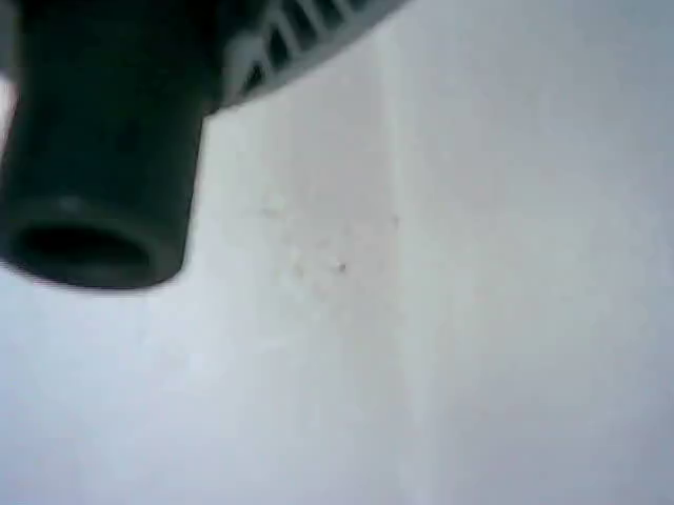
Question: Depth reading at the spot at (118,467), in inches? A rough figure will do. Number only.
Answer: 9

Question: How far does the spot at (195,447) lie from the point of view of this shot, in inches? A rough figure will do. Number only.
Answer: 9

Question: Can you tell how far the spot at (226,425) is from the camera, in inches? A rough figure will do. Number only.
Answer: 9

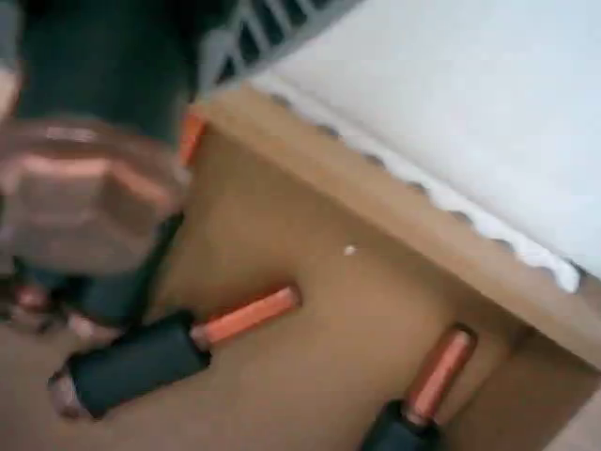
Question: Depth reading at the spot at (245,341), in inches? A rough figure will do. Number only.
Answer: 9

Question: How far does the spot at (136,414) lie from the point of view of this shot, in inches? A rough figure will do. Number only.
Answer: 9

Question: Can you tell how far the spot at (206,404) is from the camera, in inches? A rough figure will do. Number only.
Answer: 9

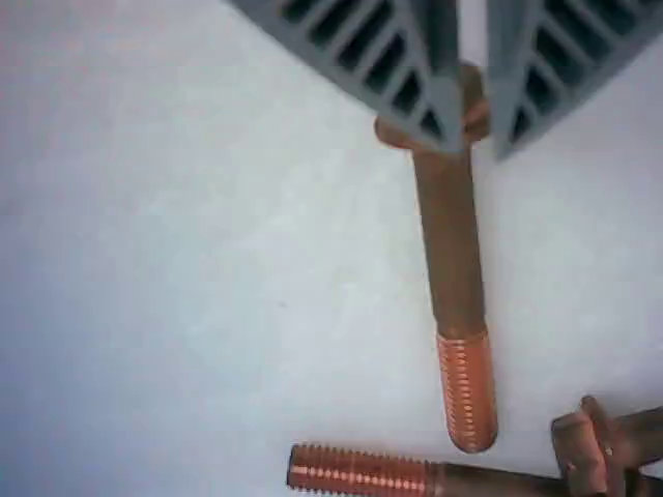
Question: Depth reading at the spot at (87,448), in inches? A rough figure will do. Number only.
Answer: 6

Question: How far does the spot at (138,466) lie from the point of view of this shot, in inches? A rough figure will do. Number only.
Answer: 6

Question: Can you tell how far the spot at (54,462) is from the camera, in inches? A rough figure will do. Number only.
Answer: 6

